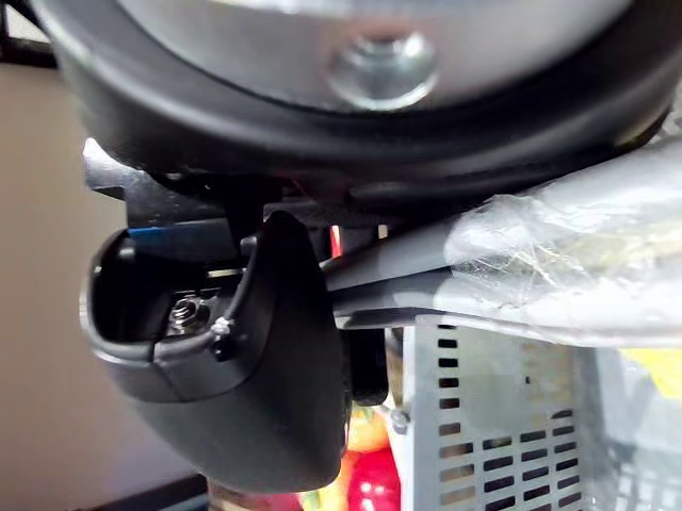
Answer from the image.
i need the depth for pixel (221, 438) 6.3 cm
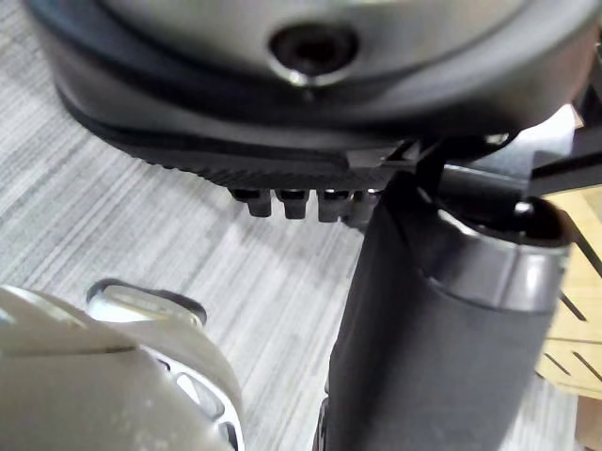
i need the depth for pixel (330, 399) 7.5 cm
